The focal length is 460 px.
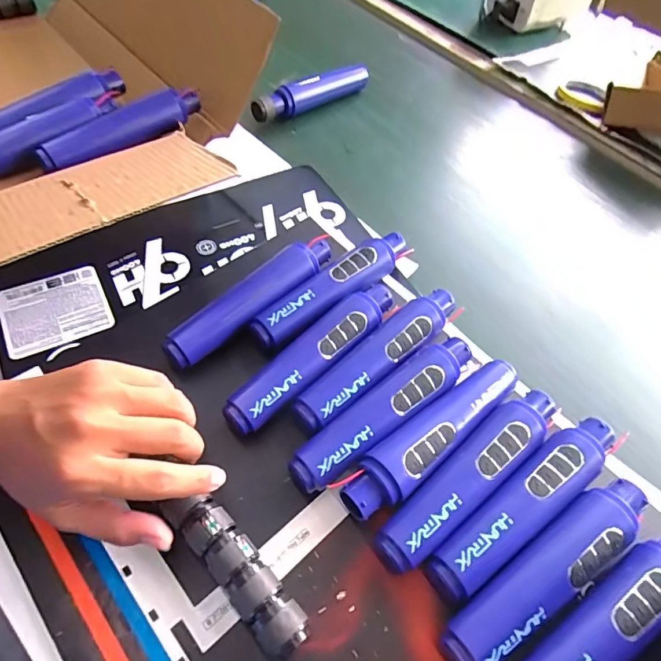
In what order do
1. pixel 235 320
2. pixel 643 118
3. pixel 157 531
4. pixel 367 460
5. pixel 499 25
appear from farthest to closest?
pixel 499 25 > pixel 643 118 > pixel 235 320 > pixel 367 460 > pixel 157 531

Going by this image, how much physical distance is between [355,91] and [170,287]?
1.421 feet

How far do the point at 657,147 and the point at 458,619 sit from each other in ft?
2.182

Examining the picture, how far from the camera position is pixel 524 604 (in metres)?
0.278

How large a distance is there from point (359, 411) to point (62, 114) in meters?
0.410

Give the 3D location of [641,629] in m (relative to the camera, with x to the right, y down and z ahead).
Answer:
(0.182, 0.174, 0.268)

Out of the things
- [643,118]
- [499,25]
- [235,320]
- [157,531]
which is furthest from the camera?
[499,25]

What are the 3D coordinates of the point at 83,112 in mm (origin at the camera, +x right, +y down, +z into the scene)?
(-247, -218, 459)

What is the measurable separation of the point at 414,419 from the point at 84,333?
28.6 cm

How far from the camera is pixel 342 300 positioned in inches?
15.70

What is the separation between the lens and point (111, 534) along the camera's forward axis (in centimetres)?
26.4

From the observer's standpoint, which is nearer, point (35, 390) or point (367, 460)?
point (35, 390)

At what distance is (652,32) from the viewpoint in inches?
34.65

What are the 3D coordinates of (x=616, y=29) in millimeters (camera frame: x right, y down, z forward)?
(535, -562, 859)

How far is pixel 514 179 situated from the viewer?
594mm

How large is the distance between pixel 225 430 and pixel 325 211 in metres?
0.267

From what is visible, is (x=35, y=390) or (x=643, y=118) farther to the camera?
(x=643, y=118)

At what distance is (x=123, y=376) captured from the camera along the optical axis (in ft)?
0.931

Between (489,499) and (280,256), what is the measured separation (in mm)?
262

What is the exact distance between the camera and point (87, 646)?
0.887ft

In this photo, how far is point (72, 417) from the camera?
254mm

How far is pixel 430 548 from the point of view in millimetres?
294

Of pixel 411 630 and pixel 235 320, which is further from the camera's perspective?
pixel 235 320
